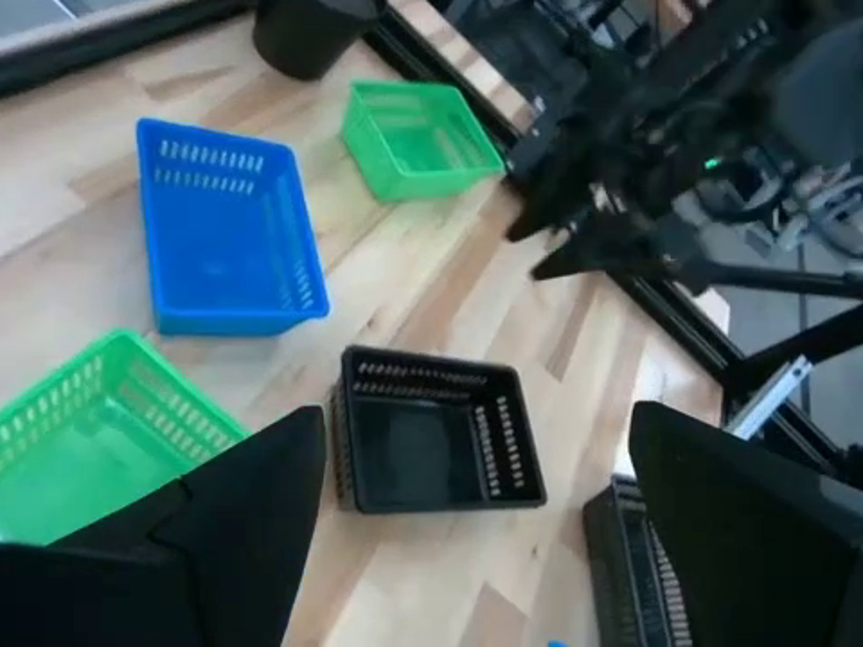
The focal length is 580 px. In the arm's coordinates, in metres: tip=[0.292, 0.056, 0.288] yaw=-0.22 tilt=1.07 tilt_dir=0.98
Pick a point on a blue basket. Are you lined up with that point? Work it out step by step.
Blue basket: at (232, 254)
Spot straight below the gripper: (141, 628)
Offset right in the image ≈ -0.002 m
Offset up in the image ≈ 0.263 m
Image right, in the arm's axes = (cos(yaw), sin(yaw)) = (cos(-0.22), sin(-0.22)) = (0.976, -0.218)
Image up, in the arm's axes = (-sin(yaw), cos(yaw)) = (0.218, 0.976)
Move = offset right × image right + offset up × image up = -0.002 × (0.976, -0.218) + 0.263 × (0.218, 0.976) = (0.055, 0.257) m
New position = tip + move = (0.292, 0.056) + (0.055, 0.257) = (0.347, 0.313) m
Distance to move = √(0.055² + 0.257²) = 0.263 m
Lined up (within 0.02 m)? 0.263 ≥ 0.02, so no
